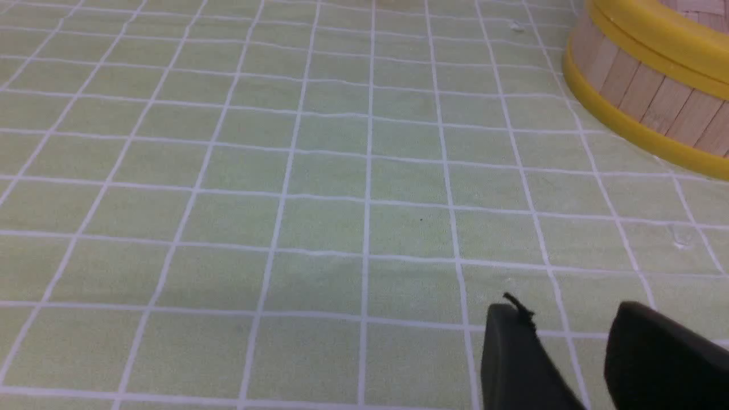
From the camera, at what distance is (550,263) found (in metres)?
0.268

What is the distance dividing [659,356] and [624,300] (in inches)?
6.83

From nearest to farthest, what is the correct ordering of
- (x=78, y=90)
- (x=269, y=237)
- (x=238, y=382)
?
1. (x=238, y=382)
2. (x=269, y=237)
3. (x=78, y=90)

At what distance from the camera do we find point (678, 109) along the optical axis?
1.030ft

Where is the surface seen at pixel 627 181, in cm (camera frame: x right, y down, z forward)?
(16.1, -1.9, 31.9)

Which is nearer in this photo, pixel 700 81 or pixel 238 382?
pixel 238 382

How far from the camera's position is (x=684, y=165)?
33.3 centimetres

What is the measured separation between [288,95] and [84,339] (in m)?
0.200

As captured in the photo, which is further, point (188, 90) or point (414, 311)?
point (188, 90)

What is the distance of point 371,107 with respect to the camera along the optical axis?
350 millimetres

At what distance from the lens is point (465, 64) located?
0.402 metres

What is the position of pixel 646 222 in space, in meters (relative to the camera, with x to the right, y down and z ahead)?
(0.160, 0.006, 0.296)

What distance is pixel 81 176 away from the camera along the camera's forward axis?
27.9 centimetres

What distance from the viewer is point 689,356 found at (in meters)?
0.091

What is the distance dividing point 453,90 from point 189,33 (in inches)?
8.08

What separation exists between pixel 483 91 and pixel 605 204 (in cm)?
12.4

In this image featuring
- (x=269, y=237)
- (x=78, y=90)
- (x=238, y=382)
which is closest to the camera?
(x=238, y=382)

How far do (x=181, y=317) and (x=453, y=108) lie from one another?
0.744 ft

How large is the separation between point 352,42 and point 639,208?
240 millimetres

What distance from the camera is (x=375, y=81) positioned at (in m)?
0.373

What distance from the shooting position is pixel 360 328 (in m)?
0.230

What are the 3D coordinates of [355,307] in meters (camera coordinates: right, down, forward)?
(-0.005, 0.044, 0.238)
